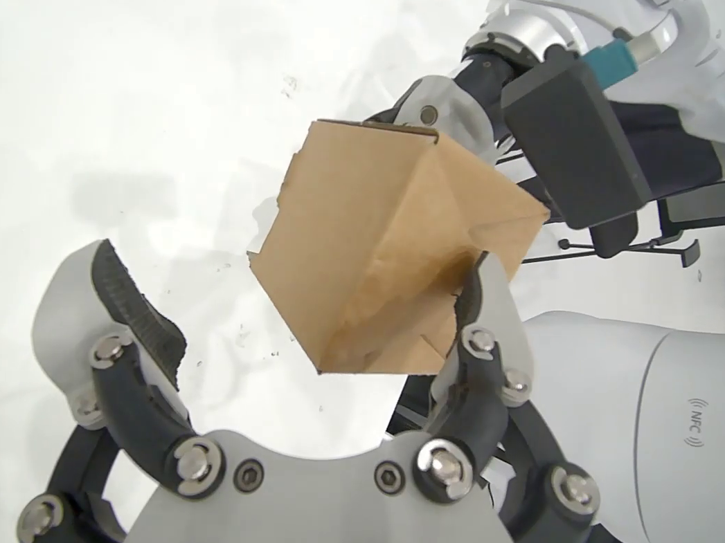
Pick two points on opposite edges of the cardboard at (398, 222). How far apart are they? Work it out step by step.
Real span ≈ 8.7 cm
Endpoints: (315, 366), (449, 137)
Span in the image = √((449 − 315)² + (366 − 137)²) = 265 px
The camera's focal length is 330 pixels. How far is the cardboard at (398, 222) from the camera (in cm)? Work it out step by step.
Distance from the camera = focal length × real span ÷ span in the image = 330 × 8.7 ÷ 265 = 10.8 cm
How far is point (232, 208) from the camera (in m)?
0.29
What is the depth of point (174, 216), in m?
0.27
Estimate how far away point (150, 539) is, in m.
0.05
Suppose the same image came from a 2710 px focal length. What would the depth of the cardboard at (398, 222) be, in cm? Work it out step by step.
Distance from the camera = focal length × real span ÷ span in the image = 2710 × 8.7 ÷ 265 = 89.0 cm
